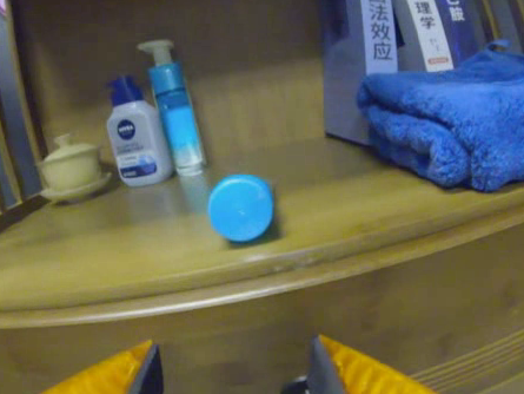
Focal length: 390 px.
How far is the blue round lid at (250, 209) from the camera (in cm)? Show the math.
Physical span ≈ 3.2 cm
Opposite edges: (207, 209), (274, 209)
Span in pixels = 274 - 207 = 67 px
Distance = focal length · physical span / span in pixels = 390 · 3.2 / 67 = 18.6 cm
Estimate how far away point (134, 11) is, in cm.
45.4
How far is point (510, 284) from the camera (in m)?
0.156
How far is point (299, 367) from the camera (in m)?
0.154
